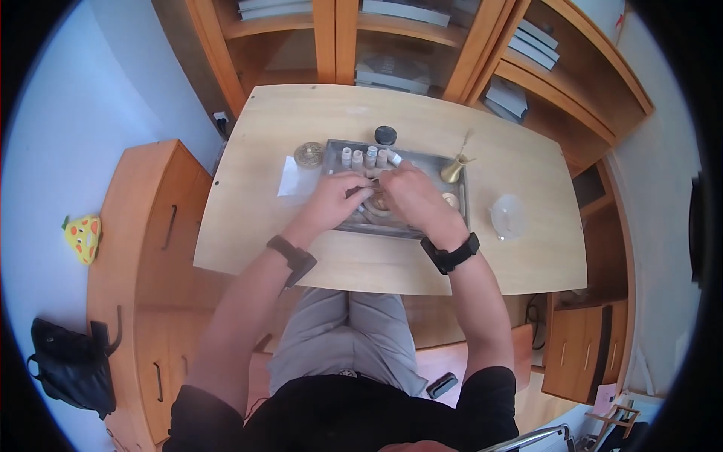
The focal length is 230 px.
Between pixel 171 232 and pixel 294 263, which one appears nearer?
pixel 294 263

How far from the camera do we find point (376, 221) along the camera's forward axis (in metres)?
0.45

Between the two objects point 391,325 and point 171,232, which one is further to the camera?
point 171,232

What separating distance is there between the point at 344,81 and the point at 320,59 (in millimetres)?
99

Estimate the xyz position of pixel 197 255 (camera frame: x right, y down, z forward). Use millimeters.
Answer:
(-333, 56, 410)

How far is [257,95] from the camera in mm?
536

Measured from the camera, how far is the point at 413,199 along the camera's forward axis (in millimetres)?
319

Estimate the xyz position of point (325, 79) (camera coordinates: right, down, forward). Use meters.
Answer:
(-0.084, -0.437, 0.574)

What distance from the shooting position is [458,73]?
0.48 meters

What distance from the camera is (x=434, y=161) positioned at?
495mm

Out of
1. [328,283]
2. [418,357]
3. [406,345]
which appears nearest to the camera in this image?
[328,283]

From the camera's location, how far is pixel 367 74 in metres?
0.67

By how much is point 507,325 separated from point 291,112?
2.108 feet

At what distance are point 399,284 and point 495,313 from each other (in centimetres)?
18.8

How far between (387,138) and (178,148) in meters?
0.72

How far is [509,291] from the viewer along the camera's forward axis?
401mm

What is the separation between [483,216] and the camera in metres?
0.48

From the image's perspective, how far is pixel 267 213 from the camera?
0.45m

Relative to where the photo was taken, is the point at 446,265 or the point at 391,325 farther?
the point at 391,325

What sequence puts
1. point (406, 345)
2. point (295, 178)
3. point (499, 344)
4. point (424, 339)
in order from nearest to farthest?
point (499, 344)
point (295, 178)
point (406, 345)
point (424, 339)

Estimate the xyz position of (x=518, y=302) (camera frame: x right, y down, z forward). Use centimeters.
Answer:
(99.7, 44.8, 109.4)

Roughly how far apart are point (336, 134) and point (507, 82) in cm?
66.6

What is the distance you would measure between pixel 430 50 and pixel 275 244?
2.869ft
